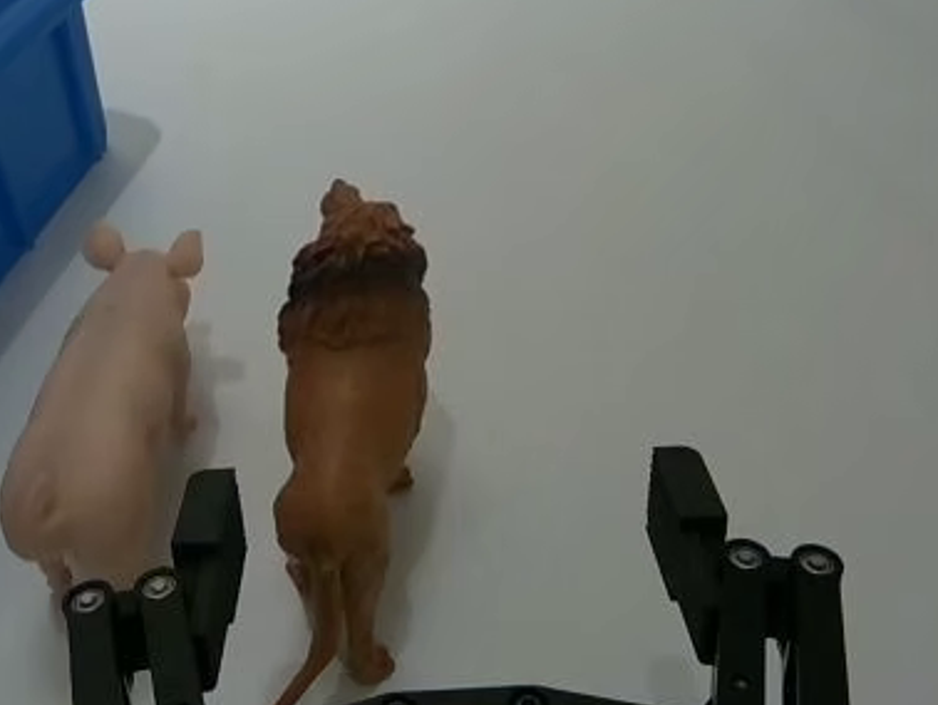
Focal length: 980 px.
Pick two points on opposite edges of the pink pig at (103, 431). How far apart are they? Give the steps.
Actual size ≈ 8.5 cm
Opposite edges: (60, 593), (151, 252)
Size in the image = √((151 − 60)² + (593 − 252)²) = 353 px
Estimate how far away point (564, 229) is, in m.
0.330
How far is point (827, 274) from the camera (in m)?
0.317
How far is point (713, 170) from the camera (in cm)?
35.7
